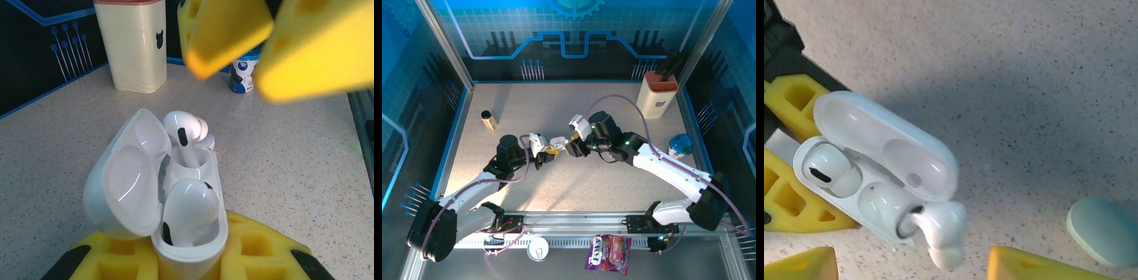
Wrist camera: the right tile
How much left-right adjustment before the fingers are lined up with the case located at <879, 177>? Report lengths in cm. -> 1.2 to the left
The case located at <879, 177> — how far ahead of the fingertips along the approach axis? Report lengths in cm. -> 4.2
